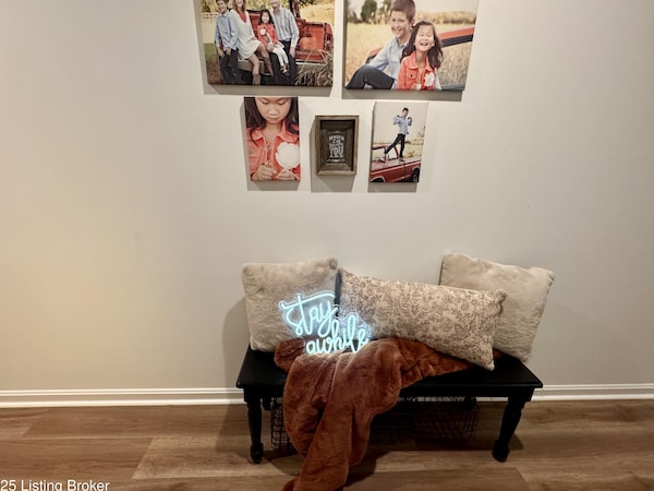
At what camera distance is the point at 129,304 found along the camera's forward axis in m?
1.50

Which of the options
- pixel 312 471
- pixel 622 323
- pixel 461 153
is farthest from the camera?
pixel 622 323

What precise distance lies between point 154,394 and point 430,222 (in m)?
1.72

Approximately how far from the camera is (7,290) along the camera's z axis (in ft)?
4.72

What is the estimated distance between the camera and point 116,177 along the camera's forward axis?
4.33 feet

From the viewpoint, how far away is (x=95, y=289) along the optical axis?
57.7 inches

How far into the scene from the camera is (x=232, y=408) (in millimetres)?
1638

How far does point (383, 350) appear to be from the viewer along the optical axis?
123 centimetres

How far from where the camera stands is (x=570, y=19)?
124 centimetres

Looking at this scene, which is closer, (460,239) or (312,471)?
(312,471)

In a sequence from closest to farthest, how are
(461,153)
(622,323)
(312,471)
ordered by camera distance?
(312,471) < (461,153) < (622,323)

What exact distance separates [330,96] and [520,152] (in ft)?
2.88

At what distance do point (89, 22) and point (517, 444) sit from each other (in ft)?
8.48

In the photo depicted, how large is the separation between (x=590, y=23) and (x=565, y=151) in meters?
0.49

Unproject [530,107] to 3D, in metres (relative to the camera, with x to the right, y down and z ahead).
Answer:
(0.87, -0.59, 1.33)

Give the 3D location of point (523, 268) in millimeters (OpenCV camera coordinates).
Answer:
(905, 109, 1421)

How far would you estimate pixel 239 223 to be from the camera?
4.63 ft

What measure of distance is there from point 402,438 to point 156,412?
1282mm

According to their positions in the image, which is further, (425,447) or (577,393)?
(577,393)

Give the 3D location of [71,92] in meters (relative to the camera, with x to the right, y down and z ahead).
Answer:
(-1.04, -0.62, 1.21)

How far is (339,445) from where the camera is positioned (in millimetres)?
1105

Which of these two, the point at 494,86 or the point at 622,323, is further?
the point at 622,323

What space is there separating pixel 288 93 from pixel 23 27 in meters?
1.03
